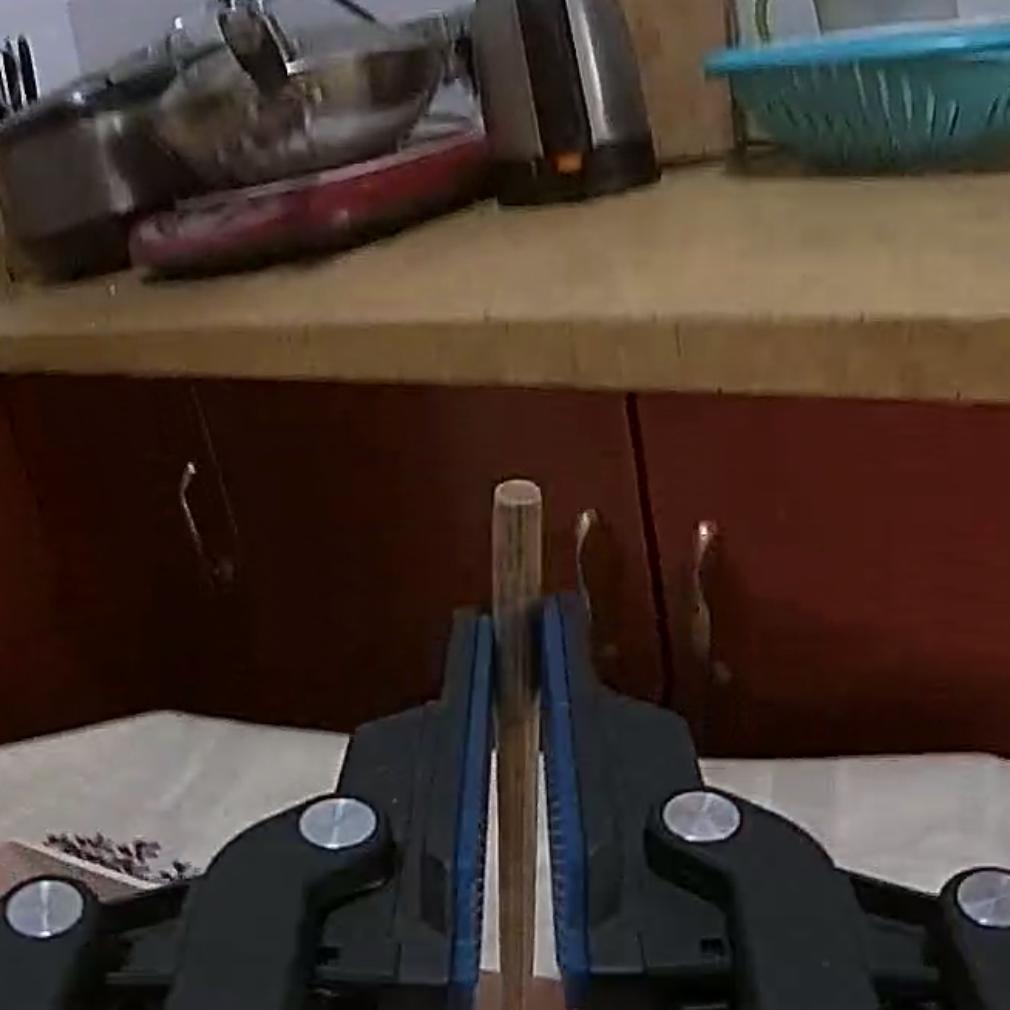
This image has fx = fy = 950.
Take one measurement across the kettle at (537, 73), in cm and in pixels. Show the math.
True span ≈ 14.1 cm
Edges: (474, 86), (635, 54)
Span in the image = √((635 - 474)² + (86 - 54)²) = 164 px
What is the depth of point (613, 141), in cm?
77.1
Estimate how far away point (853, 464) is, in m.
0.426
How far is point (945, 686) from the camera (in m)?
0.445
